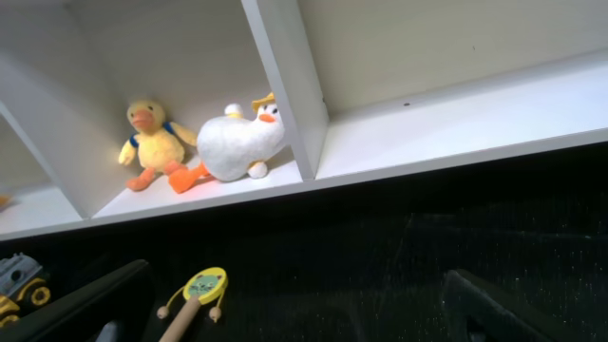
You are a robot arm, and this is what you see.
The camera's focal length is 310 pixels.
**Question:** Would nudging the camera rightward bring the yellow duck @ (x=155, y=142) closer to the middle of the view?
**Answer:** No

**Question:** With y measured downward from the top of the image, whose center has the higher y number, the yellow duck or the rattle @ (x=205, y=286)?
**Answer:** The rattle

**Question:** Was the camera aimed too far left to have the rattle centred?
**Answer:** No

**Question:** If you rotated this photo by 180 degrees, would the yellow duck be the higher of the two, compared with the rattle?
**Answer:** No

